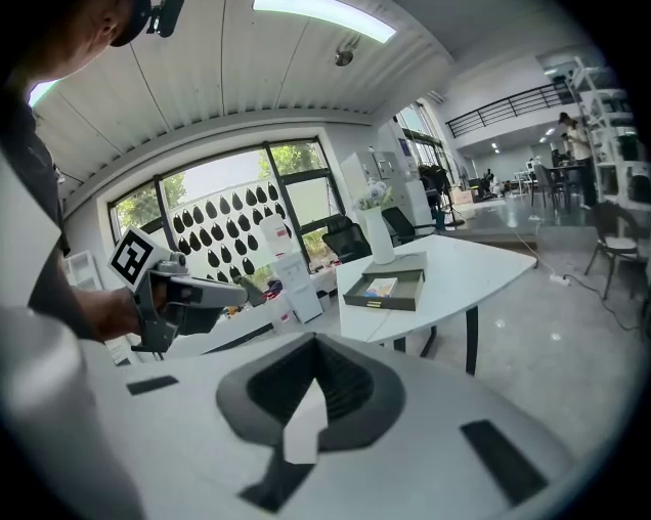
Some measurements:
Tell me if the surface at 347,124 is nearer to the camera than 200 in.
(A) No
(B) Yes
B
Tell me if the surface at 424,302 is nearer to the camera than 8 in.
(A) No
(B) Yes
A
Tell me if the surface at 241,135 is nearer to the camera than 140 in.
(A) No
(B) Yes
B
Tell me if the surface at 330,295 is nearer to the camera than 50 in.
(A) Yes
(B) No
B
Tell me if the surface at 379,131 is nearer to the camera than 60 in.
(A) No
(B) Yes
A
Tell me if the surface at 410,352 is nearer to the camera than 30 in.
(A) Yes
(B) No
B
